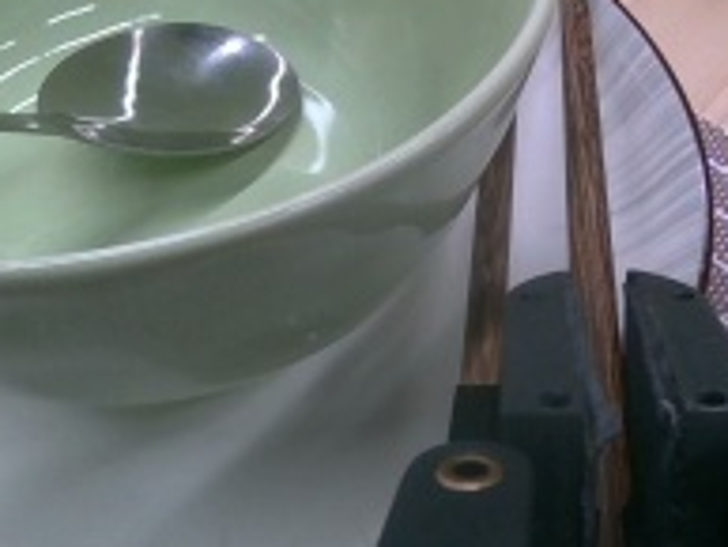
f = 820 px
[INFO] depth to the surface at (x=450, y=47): 0.144 m
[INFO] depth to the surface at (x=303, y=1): 0.171 m
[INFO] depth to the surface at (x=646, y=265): 0.136 m
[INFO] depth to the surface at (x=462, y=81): 0.140 m
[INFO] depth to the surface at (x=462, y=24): 0.140 m
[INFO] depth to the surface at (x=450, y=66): 0.145 m
